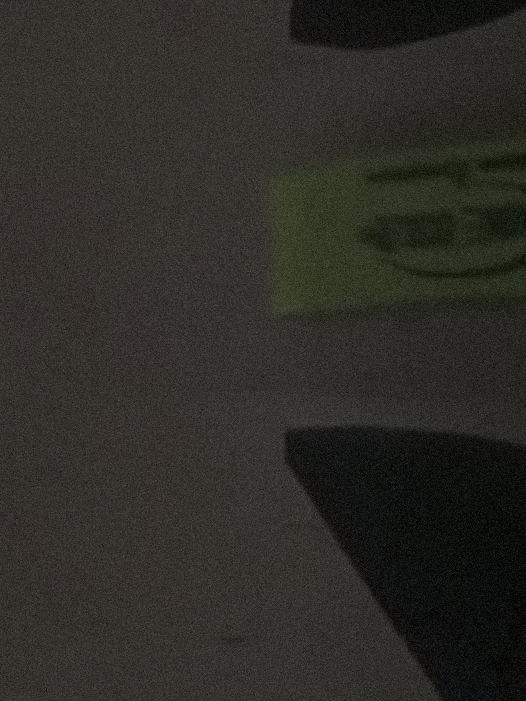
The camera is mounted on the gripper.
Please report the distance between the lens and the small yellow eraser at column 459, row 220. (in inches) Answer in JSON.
{"answer_in": 4.9}
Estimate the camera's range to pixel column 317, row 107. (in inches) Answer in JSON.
{"answer_in": 5.3}
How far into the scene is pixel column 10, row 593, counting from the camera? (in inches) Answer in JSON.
{"answer_in": 5.6}
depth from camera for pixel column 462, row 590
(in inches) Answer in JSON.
{"answer_in": 2.7}
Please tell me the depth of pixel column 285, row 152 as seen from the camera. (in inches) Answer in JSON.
{"answer_in": 5.4}
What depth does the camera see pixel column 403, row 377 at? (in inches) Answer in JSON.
{"answer_in": 5.1}
